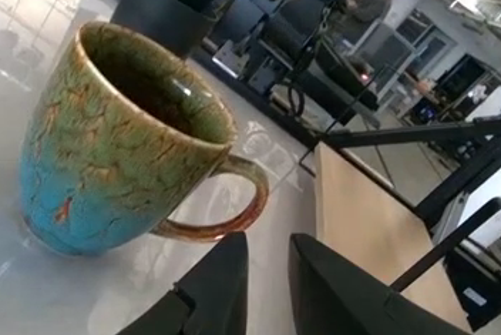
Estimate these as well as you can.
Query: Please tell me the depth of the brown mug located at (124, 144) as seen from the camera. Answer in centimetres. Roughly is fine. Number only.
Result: 22
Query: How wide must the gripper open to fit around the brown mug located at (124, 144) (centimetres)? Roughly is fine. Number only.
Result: 12
